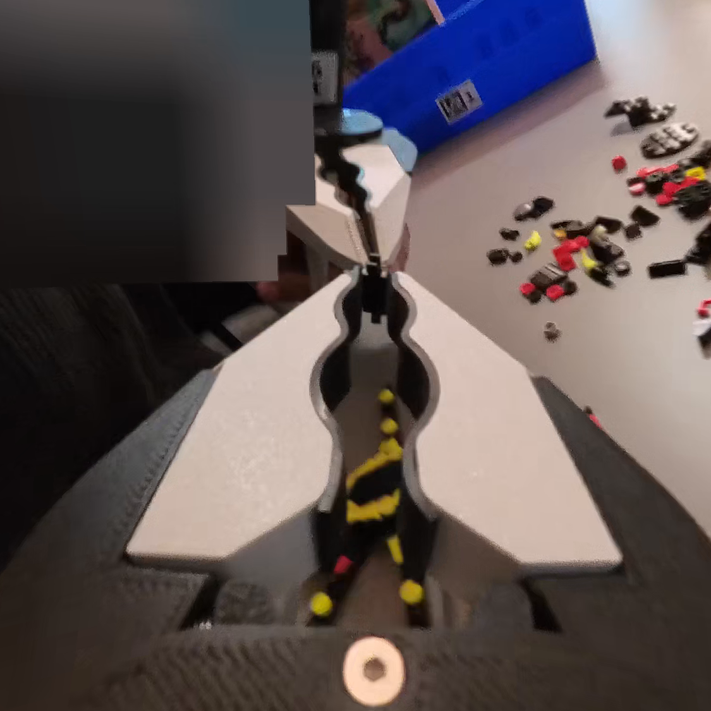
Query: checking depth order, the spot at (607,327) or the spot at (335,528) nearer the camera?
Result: spot at (335,528)
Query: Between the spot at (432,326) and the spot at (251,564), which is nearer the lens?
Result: spot at (251,564)
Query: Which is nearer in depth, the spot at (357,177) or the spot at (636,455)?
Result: spot at (636,455)
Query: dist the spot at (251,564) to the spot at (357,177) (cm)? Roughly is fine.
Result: 19
